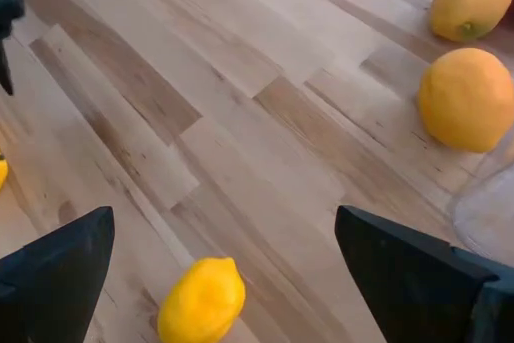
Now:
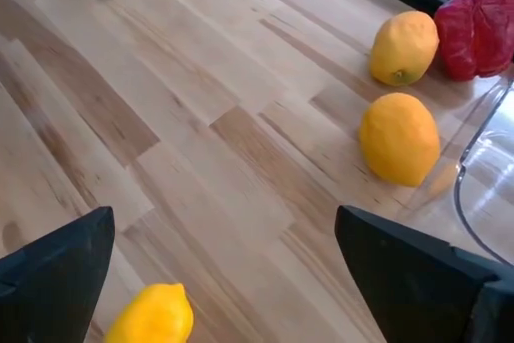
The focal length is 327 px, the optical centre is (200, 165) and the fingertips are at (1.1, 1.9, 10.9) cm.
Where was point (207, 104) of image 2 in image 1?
[249, 76]
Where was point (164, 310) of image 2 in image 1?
[215, 283]
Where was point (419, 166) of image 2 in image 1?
[491, 128]
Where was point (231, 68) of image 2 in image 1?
[272, 36]
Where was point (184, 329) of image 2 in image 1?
[236, 302]
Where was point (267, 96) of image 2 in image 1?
[313, 64]
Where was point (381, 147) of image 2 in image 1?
[444, 110]
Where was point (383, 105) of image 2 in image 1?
[446, 63]
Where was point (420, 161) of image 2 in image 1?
[492, 122]
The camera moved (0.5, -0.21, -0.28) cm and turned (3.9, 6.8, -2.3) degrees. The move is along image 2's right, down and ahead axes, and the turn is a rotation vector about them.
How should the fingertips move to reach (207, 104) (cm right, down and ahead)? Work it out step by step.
Match in image 1: (249, 76)
Lens distortion: small
With the camera's turn undone = (249, 76) rotated by (-3.9, -6.8, 2.3) degrees = (212, 102)
Disparity in x = 212 - 207 = 5 px, too small to triangulate
Depth ≈ 32.7 cm
Right of the camera = (x - centre x) · depth / focal length = (207 - 200) · 32.7 / 327 = 0.7 cm
Down from the camera = (y - centre y) · depth / focal length = (104 - 165) · 32.7 / 327 = -6.1 cm
From the fingertips = (right, down, depth) - fingertips = (0.7, -6.1, 32.7) - (1.1, 1.9, 10.9) = (-0.4, -8.0, 21.8) cm
Would the fingertips close on that exact spot? no
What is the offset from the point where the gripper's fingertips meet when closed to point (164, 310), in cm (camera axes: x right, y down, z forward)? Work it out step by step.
Match in image 1: (215, 283)
Lens distortion: small
With the camera's turn undone = (215, 283) rotated by (-3.9, -6.8, 2.3) degrees = (171, 309)
Disparity in x = 171 - 164 = 7 px, too small to triangulate
Depth ≈ 21.0 cm
Right of the camera = (x - centre x) · depth / focal length = (164 - 200) · 21.0 / 327 = -2.3 cm
Down from the camera = (y - centre y) · depth / focal length = (310 - 165) · 21.0 / 327 = 9.3 cm
From the fingertips = (right, down, depth) - fingertips = (-2.3, 9.3, 21.0) - (1.1, 1.9, 10.9) = (-3.4, 7.4, 10.1) cm
Would the fingertips close on that exact spot? no
